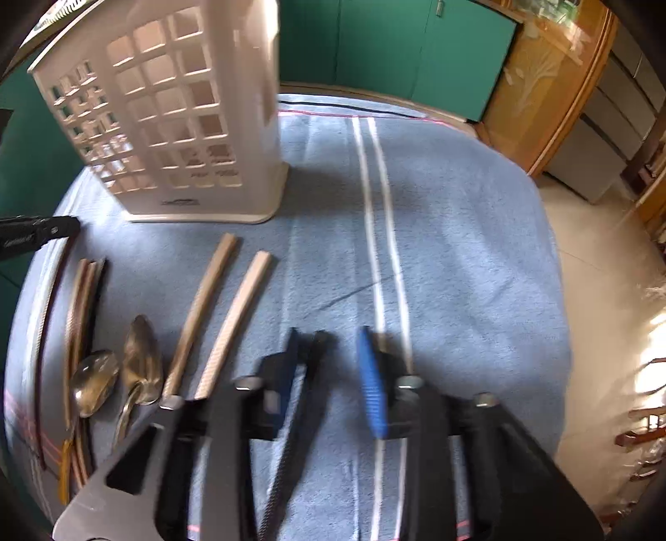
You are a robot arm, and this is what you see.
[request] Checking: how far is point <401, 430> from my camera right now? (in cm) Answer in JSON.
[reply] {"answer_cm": 5.7}
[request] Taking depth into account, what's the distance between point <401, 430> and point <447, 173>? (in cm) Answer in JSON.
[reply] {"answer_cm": 18.5}
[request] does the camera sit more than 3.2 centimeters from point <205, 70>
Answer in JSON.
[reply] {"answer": true}
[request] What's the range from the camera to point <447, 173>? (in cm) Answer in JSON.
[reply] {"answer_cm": 17.8}
